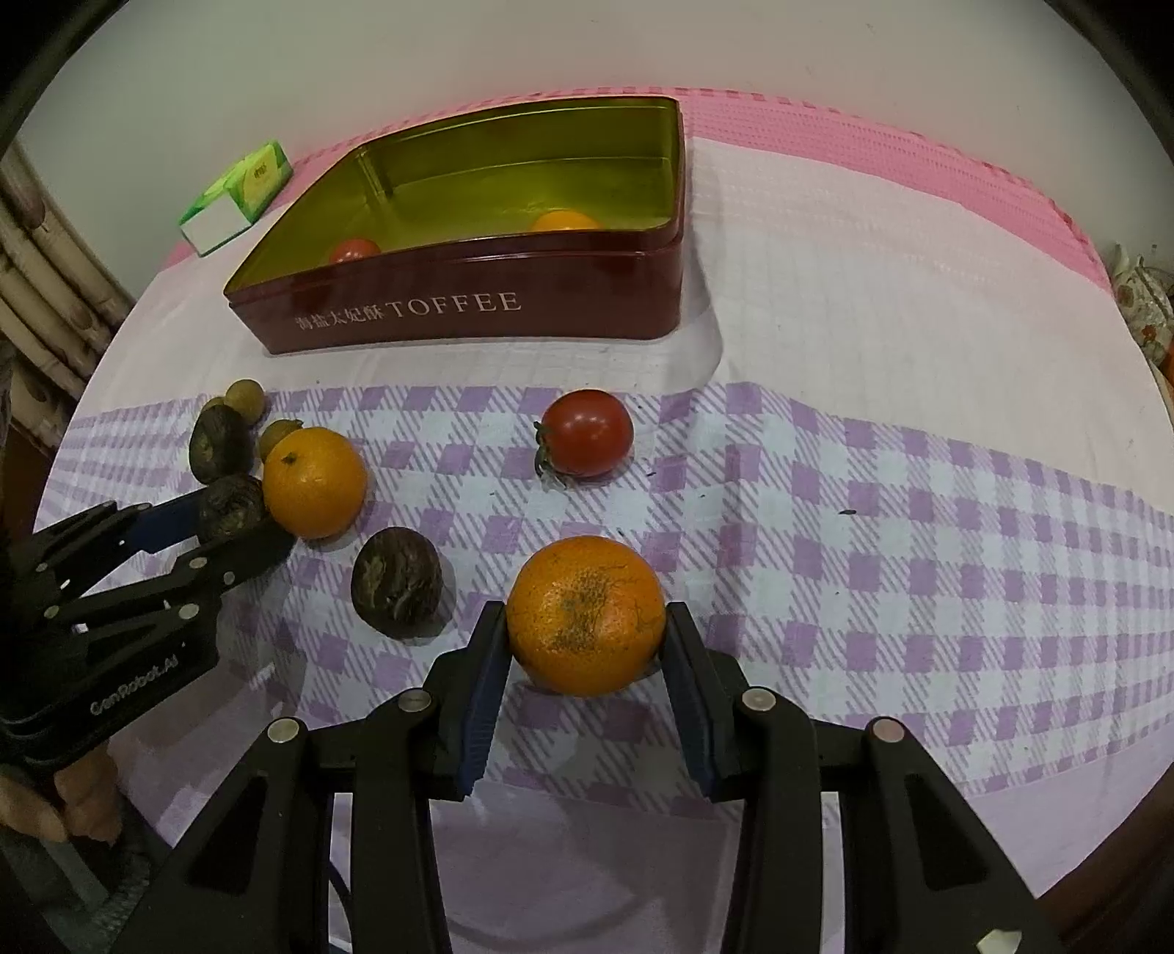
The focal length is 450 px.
A curtain drawn across the picture starting from the left side would cover which first, the orange fruit located at (585,607) or the dark wrinkled round fruit located at (397,581)?
Answer: The dark wrinkled round fruit
In which direction, left or right, would the dark wrinkled round fruit located at (397,581) travel across the frame if it were brought toward the middle?
Answer: Right
Which side of the photo, top or bottom, should a crop start from so that the red fruit located at (585,432) disappears before the orange fruit located at (585,607)?
Answer: Top
In top-left-origin pixel coordinates, would checking whether the y of the red fruit located at (585,432) is below the y of the dark wrinkled round fruit located at (397,581) numerically return true?
Answer: Yes
